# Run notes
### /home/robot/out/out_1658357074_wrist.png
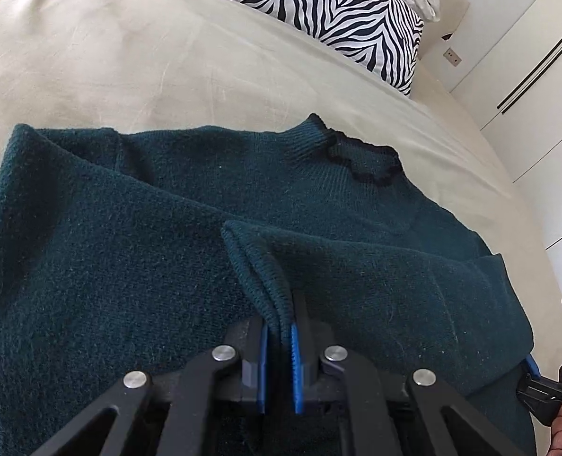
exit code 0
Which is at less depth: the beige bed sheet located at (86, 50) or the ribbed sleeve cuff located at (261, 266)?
ribbed sleeve cuff
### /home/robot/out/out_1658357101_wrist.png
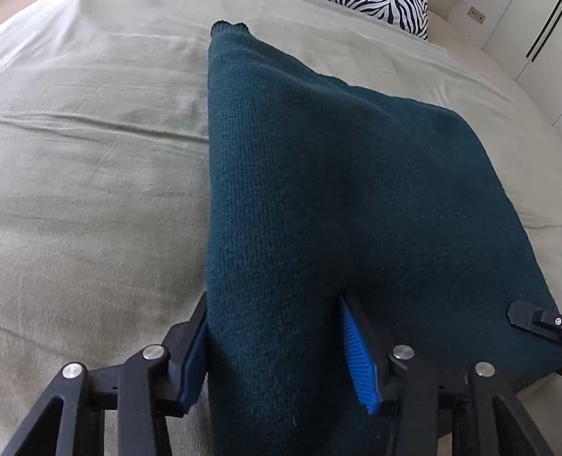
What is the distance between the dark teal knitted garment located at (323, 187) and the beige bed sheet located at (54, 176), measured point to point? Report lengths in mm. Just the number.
130
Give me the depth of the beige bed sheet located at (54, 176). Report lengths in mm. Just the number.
109
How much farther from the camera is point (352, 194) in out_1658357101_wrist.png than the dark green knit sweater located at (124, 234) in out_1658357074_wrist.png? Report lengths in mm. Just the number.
20
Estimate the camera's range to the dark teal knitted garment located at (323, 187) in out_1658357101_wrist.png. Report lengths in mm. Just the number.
118
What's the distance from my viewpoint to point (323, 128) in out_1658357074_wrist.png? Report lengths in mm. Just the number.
215
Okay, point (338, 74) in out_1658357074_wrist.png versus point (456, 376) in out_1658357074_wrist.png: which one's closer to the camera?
point (456, 376) in out_1658357074_wrist.png
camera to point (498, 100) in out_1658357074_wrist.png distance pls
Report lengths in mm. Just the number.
1401
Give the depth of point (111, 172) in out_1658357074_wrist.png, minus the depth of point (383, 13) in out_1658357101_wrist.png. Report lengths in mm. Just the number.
-467
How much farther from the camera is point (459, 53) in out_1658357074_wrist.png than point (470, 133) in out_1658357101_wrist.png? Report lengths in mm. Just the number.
1294
